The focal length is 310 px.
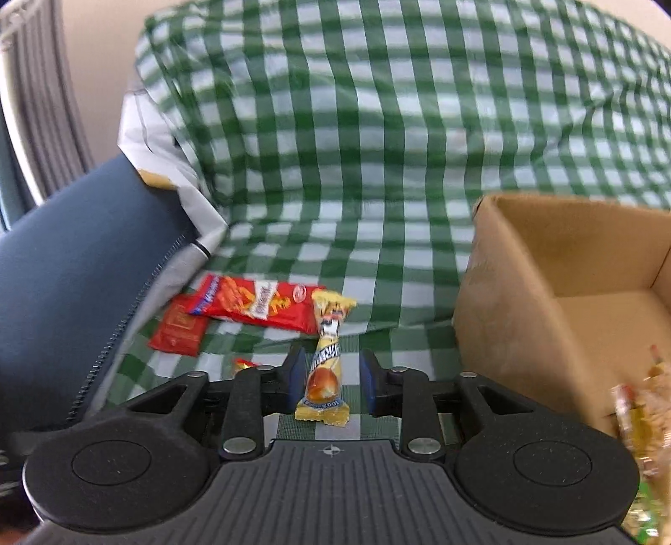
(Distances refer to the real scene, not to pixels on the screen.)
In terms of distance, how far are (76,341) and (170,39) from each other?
1.424 ft

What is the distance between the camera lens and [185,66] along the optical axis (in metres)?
0.345

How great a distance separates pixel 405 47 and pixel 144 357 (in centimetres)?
52.0

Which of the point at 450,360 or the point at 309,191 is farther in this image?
the point at 309,191

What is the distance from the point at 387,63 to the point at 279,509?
494 millimetres

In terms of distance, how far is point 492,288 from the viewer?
17.8cm

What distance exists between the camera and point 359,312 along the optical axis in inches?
11.99

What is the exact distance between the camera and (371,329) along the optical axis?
28.8 cm

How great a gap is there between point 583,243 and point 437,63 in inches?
13.21

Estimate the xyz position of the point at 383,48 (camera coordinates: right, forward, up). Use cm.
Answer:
(7.7, 36.6, 34.0)

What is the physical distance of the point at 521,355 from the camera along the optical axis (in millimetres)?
130

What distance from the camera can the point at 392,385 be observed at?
94mm

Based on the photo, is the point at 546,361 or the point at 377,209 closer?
the point at 546,361

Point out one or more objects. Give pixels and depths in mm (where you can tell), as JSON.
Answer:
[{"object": "cardboard box", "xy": [558, 302]}, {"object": "long yellow snack stick", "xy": [327, 361], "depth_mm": 234}]

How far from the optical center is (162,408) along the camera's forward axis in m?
0.072

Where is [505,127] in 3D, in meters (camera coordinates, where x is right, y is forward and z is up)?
(0.265, 0.381, 0.231)

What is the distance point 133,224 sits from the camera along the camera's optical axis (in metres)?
0.300

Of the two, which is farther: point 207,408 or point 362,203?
point 362,203
